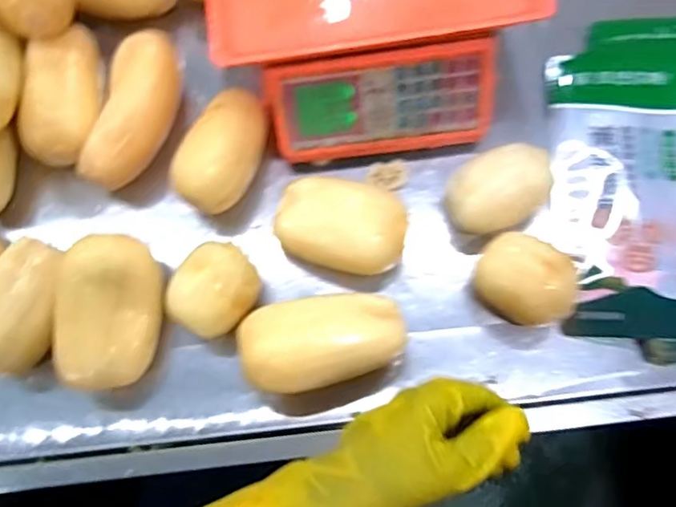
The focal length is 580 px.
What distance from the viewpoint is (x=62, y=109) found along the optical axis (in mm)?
570

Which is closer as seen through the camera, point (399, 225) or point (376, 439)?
point (376, 439)

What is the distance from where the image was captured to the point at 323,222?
1.752 feet

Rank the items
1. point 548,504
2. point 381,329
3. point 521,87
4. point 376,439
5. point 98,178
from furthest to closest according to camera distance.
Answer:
point 548,504
point 521,87
point 98,178
point 381,329
point 376,439

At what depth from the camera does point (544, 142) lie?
593mm

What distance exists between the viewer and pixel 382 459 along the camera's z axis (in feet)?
1.152

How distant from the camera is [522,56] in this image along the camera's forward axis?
0.629 m

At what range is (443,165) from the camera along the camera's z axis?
0.595m

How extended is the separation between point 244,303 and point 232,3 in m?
0.272

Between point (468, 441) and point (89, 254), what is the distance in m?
0.352

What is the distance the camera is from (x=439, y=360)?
1.796ft

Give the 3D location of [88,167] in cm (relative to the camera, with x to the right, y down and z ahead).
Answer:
(-23.5, -8.1, 55.0)

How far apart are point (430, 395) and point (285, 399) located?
231mm

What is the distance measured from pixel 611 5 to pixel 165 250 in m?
0.584

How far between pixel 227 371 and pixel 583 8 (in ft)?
1.902

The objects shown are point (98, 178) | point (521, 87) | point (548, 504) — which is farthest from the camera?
point (548, 504)

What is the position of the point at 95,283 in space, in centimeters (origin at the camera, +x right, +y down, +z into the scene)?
(-20.9, 2.6, 50.3)

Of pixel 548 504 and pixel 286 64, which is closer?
pixel 286 64

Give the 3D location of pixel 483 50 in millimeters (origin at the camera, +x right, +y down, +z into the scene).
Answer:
(133, -185, 534)

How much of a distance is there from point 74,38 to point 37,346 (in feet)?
1.024

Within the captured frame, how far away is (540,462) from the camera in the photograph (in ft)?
3.901

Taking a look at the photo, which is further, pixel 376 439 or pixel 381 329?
pixel 381 329

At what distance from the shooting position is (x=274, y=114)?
0.557 metres
